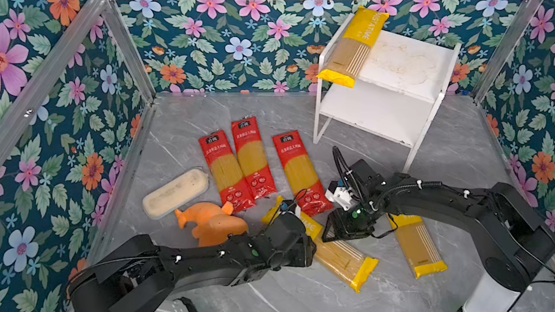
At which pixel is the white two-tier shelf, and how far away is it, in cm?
(401, 82), 80.0 cm
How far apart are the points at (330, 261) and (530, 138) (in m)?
0.695
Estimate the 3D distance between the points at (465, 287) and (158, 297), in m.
0.727
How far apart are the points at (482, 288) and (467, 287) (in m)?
0.297
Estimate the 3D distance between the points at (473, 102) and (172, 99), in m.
1.086
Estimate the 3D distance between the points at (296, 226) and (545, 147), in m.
0.752
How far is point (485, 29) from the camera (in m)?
1.067
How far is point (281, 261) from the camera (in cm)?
73.0
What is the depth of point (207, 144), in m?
1.076
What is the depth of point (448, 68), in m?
0.794
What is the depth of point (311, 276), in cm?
84.6
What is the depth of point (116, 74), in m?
1.079
